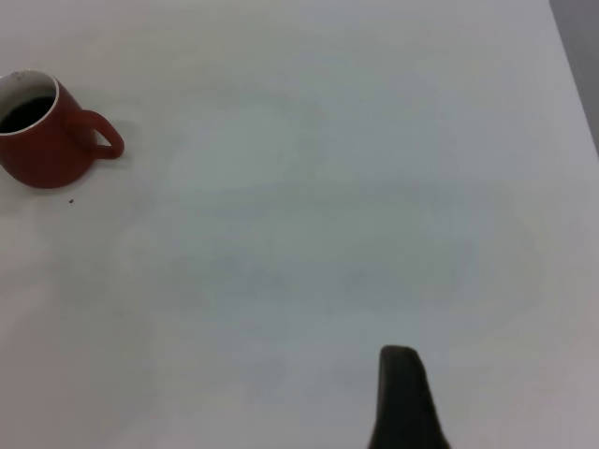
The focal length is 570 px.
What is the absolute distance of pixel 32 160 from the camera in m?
0.532

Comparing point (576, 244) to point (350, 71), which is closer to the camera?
point (576, 244)

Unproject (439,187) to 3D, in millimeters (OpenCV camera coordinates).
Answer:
(142, -41, 557)

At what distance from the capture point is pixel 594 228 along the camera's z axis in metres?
0.528

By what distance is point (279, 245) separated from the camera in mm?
534

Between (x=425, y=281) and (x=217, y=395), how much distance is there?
20.5cm

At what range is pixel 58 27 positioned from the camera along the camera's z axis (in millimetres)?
695

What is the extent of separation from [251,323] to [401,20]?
40.8 cm

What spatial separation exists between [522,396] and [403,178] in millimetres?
225

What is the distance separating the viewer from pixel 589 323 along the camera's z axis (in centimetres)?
48.4

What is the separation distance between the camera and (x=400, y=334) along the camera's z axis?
0.487m

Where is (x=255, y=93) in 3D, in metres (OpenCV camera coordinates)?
(-0.042, -0.151, 0.629)

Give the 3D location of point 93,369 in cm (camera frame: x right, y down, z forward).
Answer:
(-17.0, 11.8, 48.4)

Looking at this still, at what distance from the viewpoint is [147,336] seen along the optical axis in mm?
496

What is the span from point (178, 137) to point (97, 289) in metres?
0.181

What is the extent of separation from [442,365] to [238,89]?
14.28 inches

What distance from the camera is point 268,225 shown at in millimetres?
545

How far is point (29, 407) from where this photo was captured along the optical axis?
1.543 feet

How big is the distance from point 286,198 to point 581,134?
306 mm

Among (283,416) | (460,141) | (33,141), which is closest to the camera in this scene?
(283,416)

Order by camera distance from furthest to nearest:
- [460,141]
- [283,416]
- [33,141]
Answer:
[460,141] → [33,141] → [283,416]

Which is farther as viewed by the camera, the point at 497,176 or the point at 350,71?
the point at 350,71

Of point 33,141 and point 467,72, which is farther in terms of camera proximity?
point 467,72
